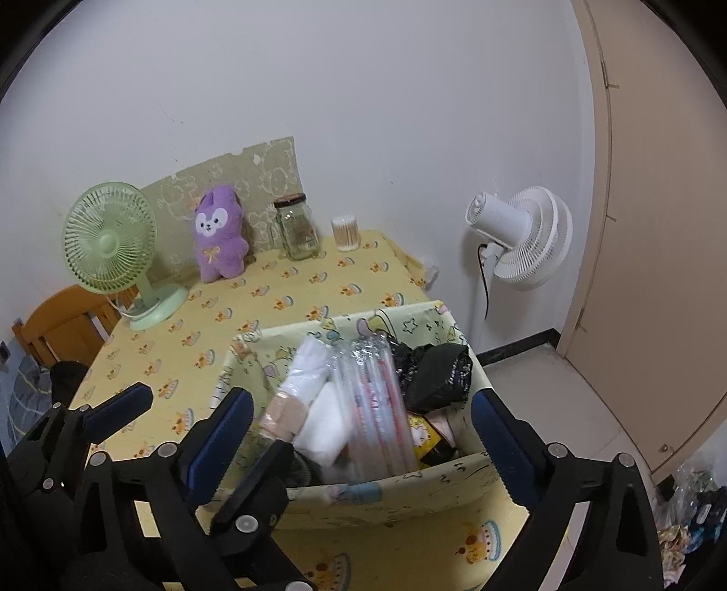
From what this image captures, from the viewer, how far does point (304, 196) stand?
551 millimetres

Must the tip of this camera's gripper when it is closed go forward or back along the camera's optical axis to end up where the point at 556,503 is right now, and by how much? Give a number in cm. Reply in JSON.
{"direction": "back", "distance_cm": 8.5}

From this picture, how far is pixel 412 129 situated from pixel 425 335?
59.7 centimetres

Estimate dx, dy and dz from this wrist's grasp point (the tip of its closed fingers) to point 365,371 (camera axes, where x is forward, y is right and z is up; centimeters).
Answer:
(5.4, 0.2, -0.2)

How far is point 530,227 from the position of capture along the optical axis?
57.9 centimetres

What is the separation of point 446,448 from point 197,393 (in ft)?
1.030

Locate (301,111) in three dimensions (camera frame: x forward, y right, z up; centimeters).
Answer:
(52.5, -13.9, 47.5)

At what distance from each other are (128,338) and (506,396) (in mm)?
1320

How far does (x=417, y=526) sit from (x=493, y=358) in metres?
1.166

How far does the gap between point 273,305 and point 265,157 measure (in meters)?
0.384

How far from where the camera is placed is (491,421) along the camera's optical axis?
8.9cm

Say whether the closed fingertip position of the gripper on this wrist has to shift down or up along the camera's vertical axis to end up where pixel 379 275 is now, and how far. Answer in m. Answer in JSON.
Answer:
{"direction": "up", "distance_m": 0.104}

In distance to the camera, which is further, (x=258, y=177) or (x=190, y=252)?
(x=190, y=252)

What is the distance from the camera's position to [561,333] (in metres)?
1.115

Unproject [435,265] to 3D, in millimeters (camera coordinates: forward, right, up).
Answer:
(831, 229, 145)

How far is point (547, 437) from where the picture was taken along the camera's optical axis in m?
0.849

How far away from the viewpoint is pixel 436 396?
0.171m

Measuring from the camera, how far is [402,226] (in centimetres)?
74.2

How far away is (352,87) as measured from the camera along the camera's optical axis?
51.0 centimetres

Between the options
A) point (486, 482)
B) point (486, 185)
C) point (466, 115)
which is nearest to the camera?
point (486, 482)

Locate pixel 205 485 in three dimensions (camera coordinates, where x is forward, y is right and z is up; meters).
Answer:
(0.065, -0.048, -0.053)

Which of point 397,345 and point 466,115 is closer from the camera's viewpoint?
point 397,345

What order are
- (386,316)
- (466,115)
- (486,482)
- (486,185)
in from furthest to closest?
1. (486,185)
2. (466,115)
3. (386,316)
4. (486,482)

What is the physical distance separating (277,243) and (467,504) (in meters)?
0.695

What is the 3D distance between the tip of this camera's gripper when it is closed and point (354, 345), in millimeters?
64

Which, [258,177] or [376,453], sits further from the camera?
[258,177]

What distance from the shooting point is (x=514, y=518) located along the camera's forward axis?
15.2 cm
